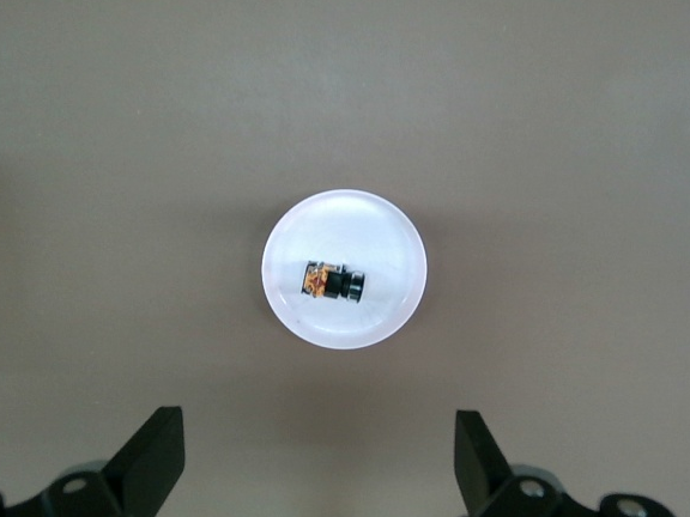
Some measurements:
| viewer distance to the point at [300, 70] | 0.487 metres |
| the point at [388, 387] depth estimate | 0.572 metres |
| depth of the plate at [387, 220] | 0.516 metres |
